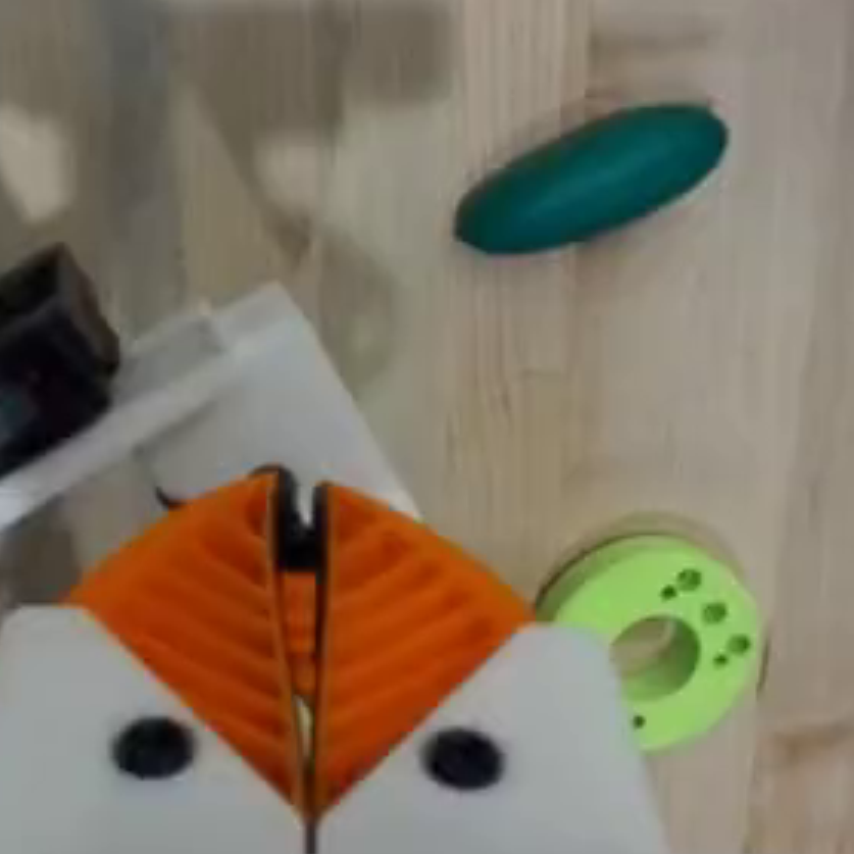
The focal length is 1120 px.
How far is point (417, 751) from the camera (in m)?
0.14
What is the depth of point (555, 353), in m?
0.40
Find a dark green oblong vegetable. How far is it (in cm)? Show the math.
Pixel: (629, 163)
Edges: (464, 237), (721, 123)
Size in pixels = sqrt((721 - 464)^2 + (237 - 123)^2) = 281 px
Actual size ≈ 8.9 cm
Distance = focal length * actual size / size in pixels = 1120 * 8.9 / 281 = 35.5 cm
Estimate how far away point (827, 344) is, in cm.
41.7
